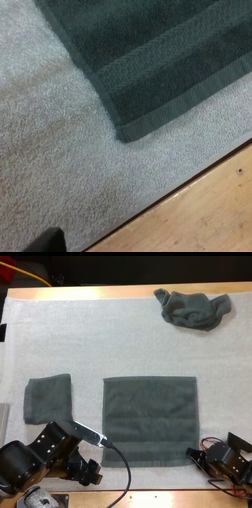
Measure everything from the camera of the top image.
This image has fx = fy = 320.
Is the towel at (183, 58) more distant from the camera than 20 centimeters? Answer: Yep.
What's the camera's distance to point (78, 95)? Answer: About 29.2 centimeters.
How far does the towel at (183, 58) sit from point (102, 10)? Answer: About 8.5 centimeters.
